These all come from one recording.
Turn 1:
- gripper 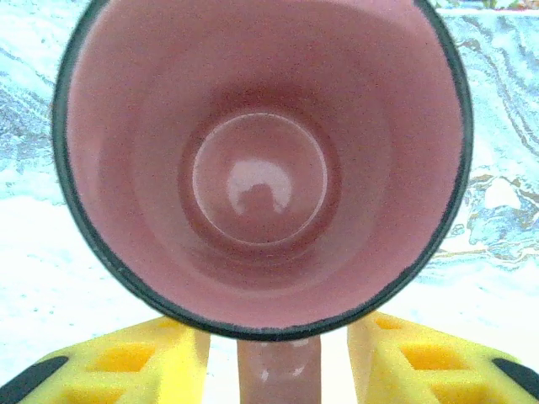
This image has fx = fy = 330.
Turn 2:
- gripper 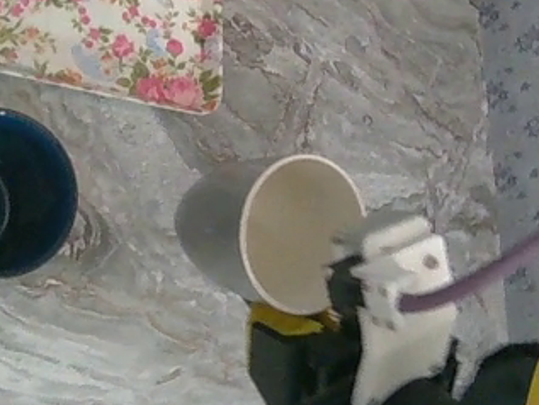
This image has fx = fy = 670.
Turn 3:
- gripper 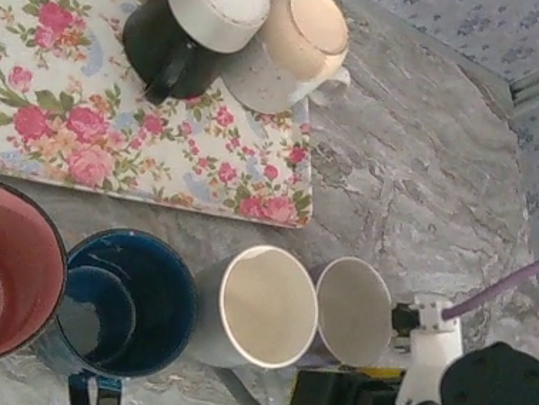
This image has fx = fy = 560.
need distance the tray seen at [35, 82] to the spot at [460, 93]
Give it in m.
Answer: The tray seen at [35, 82] and the spot at [460, 93] are 0.576 meters apart.
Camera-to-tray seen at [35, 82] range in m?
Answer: In camera coordinates, the tray seen at [35, 82] has a depth of 0.424 meters.
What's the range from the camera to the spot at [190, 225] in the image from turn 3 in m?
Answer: The camera sees the spot at [190, 225] in the image from turn 3 at a depth of 0.470 meters.
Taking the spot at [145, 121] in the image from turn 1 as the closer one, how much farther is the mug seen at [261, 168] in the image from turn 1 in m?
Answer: The depth offset of the mug seen at [261, 168] in the image from turn 1 relative to the spot at [145, 121] in the image from turn 1 is 0.071 meters.
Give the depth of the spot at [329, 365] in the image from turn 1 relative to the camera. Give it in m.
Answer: In camera coordinates, the spot at [329, 365] in the image from turn 1 has a depth of 0.183 meters.
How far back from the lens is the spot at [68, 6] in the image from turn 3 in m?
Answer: The spot at [68, 6] in the image from turn 3 lies at roughly 0.458 meters from the camera.
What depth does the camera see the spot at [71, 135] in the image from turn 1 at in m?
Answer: The spot at [71, 135] in the image from turn 1 is at a depth of 0.067 meters.
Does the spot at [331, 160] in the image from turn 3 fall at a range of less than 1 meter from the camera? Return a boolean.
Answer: true
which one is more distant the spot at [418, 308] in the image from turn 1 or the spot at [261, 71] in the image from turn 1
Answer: Out of the spot at [418, 308] in the image from turn 1 and the spot at [261, 71] in the image from turn 1, the one further from the camera is the spot at [418, 308] in the image from turn 1.
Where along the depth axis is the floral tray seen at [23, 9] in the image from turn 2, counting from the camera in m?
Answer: The floral tray seen at [23, 9] in the image from turn 2 has a depth from the camera of 0.436 meters.
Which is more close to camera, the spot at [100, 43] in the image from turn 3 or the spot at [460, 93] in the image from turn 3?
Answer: Weighing the spot at [100, 43] in the image from turn 3 against the spot at [460, 93] in the image from turn 3 for camera distance, the nearer is the spot at [100, 43] in the image from turn 3.
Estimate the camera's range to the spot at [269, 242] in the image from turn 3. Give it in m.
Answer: The depth of the spot at [269, 242] in the image from turn 3 is 0.513 meters.
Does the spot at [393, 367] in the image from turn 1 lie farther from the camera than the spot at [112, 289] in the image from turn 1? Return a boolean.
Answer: false
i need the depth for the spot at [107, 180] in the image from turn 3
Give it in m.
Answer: The spot at [107, 180] in the image from turn 3 appears at a camera distance of 0.437 meters.
